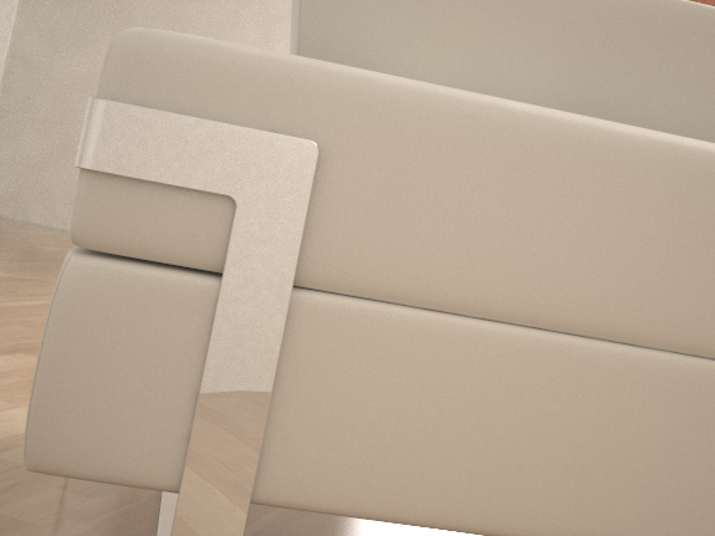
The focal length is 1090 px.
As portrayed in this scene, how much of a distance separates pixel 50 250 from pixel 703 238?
4124mm

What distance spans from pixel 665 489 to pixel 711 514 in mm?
52

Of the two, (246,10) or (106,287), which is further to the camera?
(246,10)

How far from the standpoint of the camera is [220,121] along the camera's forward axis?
3.09 ft

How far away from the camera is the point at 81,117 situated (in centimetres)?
604

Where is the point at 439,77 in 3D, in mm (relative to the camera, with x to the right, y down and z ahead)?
(85, -198, 1116)

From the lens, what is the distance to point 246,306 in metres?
0.95

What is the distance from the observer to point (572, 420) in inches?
39.8

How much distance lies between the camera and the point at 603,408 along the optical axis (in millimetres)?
1013

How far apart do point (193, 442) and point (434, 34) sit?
1.54ft

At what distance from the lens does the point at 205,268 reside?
3.14 ft

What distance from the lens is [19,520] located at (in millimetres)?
1397

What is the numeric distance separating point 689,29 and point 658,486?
1.56 ft

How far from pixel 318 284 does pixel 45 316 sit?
7.13ft

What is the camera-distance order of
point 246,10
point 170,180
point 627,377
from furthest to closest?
point 246,10, point 627,377, point 170,180

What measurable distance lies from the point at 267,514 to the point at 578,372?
727 mm

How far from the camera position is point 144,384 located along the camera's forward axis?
0.95m

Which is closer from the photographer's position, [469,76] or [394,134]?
[394,134]

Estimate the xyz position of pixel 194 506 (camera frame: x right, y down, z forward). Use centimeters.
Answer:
(-14, 20, 96)

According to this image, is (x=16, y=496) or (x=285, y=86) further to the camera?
(x=16, y=496)

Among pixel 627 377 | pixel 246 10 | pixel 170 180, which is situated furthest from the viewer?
pixel 246 10

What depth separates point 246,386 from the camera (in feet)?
3.15

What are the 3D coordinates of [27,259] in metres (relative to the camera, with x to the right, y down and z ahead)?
(-1.27, -0.04, 4.29)
